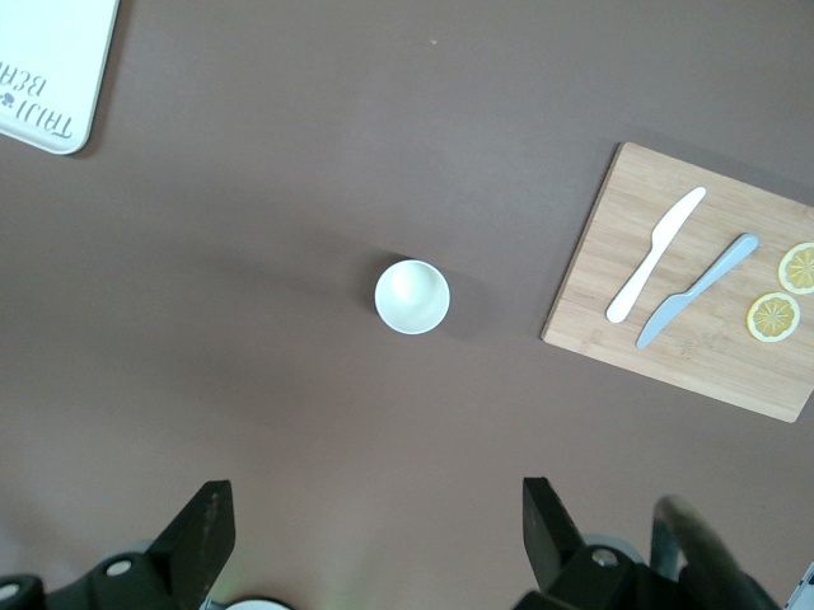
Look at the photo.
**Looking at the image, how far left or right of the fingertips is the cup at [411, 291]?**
1.6 centimeters to the right.

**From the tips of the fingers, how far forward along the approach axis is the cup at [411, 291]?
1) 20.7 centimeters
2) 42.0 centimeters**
2)

